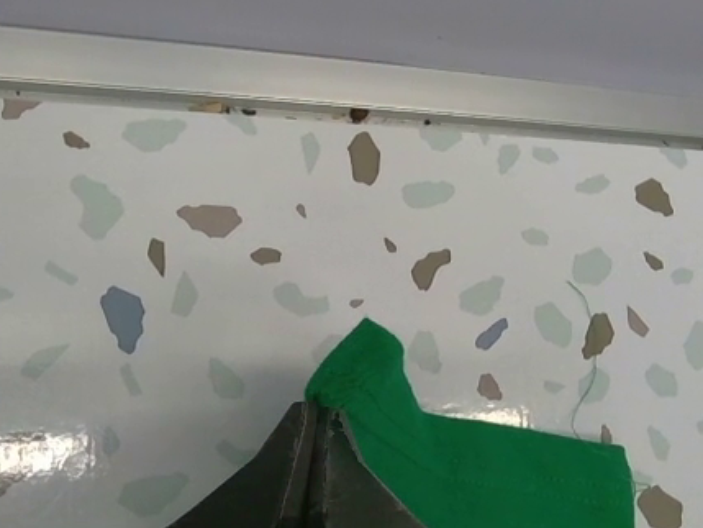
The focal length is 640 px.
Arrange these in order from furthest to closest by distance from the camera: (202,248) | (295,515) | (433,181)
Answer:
(433,181) > (202,248) > (295,515)

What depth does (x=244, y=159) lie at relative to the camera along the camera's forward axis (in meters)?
0.23

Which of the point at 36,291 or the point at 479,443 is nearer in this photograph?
the point at 36,291

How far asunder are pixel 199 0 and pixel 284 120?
0.166 ft

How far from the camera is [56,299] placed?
20.0 centimetres

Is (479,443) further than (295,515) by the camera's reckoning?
Yes

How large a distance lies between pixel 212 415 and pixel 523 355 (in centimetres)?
11.6

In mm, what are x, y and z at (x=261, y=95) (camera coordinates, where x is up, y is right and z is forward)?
(62, -33, 242)

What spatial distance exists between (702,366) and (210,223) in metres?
0.20

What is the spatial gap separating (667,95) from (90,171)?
9.58 inches

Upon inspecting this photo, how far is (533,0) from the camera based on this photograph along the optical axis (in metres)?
0.25

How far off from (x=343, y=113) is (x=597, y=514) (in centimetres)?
17.9

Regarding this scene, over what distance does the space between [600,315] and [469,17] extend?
0.417ft

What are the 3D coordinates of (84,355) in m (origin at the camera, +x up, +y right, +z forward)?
(-0.029, -0.084, 0.198)

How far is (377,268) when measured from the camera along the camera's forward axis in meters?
0.23

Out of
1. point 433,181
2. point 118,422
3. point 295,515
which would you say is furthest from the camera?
point 433,181

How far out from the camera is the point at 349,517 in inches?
3.22

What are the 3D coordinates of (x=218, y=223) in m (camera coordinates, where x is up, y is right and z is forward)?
(0.013, -0.045, 0.220)

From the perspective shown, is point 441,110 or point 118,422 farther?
point 441,110

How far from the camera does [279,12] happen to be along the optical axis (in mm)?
240

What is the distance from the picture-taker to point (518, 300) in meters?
0.24

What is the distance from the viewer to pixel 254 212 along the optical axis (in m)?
0.23

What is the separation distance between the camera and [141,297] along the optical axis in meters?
0.21
